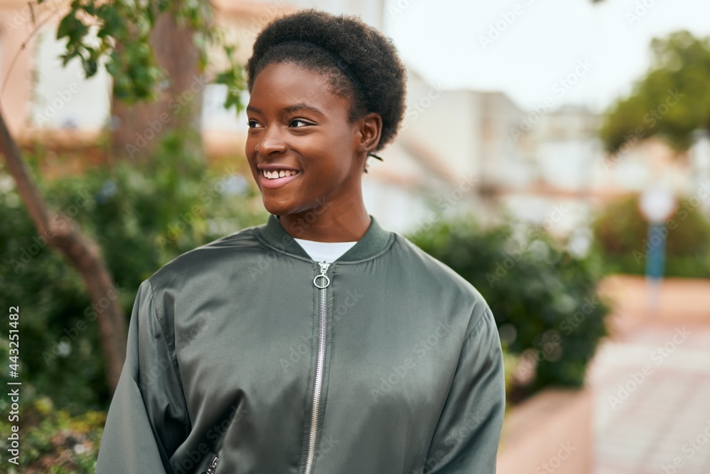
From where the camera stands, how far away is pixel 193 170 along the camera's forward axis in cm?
478

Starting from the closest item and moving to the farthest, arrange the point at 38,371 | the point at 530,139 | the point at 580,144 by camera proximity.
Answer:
the point at 38,371 → the point at 580,144 → the point at 530,139

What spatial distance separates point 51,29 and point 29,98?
1385 centimetres

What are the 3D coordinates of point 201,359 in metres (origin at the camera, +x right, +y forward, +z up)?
(-0.35, 1.61, -0.28)

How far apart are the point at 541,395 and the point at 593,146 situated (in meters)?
16.8

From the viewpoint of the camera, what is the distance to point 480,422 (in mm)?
1724

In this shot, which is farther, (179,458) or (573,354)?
(573,354)

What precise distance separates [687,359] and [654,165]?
2685 cm

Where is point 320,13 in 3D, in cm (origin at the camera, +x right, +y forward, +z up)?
(-9, 178, 57)

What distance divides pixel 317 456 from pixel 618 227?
796 inches

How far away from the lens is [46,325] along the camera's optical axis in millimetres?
3894

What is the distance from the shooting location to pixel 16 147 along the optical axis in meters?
2.56

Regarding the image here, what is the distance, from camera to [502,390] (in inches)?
69.8

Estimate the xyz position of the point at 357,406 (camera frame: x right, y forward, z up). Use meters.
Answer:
(0.01, 1.60, -0.39)

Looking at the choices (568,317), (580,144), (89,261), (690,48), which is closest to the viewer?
(89,261)

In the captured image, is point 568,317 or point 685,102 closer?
point 568,317

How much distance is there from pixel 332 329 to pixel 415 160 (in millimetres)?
26189

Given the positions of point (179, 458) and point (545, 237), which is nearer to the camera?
point (179, 458)

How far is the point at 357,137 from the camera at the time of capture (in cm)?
175

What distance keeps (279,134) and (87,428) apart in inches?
74.7

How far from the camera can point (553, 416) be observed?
4.38 meters

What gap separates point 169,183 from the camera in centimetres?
434

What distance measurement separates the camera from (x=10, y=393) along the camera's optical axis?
2.86 meters
